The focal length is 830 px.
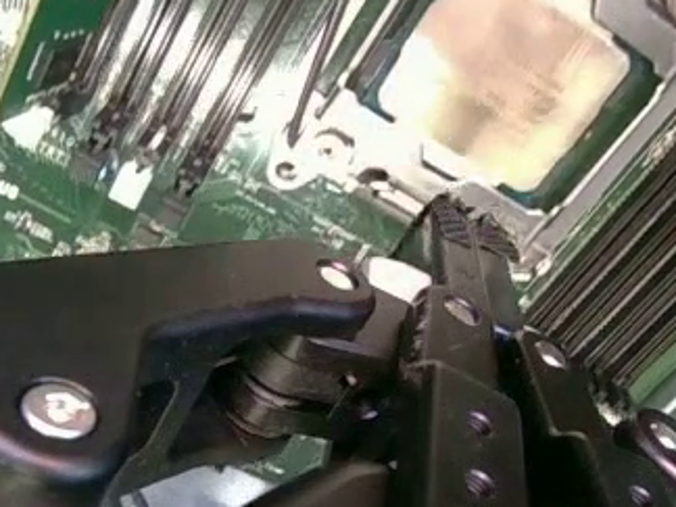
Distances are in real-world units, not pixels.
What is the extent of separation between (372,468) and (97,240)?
147mm

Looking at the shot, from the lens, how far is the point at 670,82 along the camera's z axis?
0.586 ft

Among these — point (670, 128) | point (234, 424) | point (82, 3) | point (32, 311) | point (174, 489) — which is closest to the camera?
point (32, 311)

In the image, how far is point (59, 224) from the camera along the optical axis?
0.700ft

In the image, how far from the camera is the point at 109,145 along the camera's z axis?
0.611 ft

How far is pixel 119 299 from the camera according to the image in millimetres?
88

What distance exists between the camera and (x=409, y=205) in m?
0.196

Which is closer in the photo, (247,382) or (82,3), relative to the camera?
(247,382)

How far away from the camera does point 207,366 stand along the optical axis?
99 millimetres

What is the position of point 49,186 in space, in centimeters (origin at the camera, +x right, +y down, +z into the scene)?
(-7.0, -1.6, 20.8)

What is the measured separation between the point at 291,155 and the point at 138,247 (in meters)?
0.048

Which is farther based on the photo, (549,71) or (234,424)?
(549,71)

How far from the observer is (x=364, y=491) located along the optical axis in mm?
82

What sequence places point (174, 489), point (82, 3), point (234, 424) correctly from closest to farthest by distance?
point (234, 424), point (82, 3), point (174, 489)

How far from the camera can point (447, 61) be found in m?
0.176

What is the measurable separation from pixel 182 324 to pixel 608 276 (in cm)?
14.4

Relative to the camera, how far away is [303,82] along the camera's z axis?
18.7 centimetres

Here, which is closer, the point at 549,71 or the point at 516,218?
the point at 549,71

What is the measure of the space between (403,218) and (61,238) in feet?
0.287

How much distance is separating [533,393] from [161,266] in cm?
5.2

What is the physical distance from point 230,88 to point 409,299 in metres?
0.080

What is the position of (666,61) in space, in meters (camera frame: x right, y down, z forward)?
(0.071, -0.041, 0.176)

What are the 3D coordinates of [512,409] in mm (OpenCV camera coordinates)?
(21, 19, 98)
